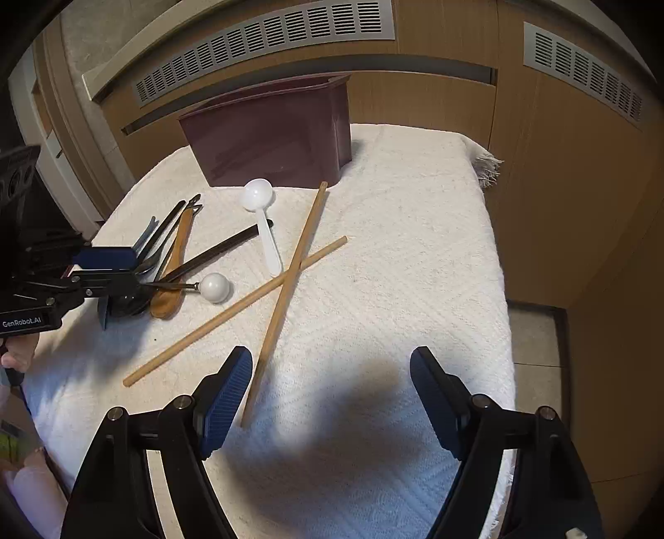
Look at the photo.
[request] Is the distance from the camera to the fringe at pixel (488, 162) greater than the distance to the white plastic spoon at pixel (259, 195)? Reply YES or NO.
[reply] YES
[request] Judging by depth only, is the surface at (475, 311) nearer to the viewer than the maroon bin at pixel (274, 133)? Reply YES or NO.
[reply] YES
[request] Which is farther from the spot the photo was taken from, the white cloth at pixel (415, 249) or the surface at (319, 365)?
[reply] The white cloth at pixel (415, 249)
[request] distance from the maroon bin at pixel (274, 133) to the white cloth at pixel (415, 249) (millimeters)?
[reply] 160 millimeters
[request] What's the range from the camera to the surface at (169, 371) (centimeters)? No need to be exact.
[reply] 14 centimeters
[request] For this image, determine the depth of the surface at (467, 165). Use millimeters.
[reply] 243 millimeters
